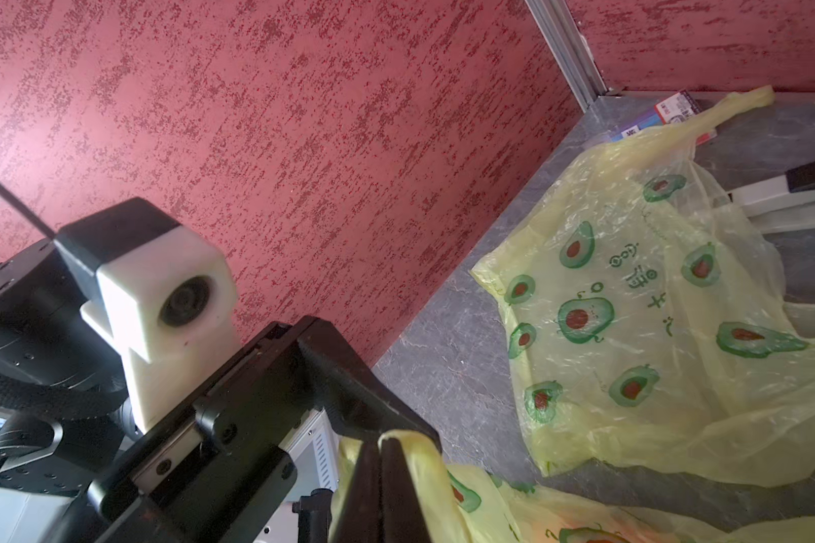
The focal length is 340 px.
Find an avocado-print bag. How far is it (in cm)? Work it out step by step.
Location: (667, 372)
Endpoints: (603, 144), (730, 482)
Size in the image = sqrt((730 - 603)^2 + (482 - 144)^2) = 361 px
Physical size: about 37.6 cm
Distance = focal length * physical size / size in the image = 340 * 37.6 / 361 = 35.4 cm
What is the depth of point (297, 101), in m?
0.516
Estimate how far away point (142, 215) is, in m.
0.112
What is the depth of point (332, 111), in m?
0.537
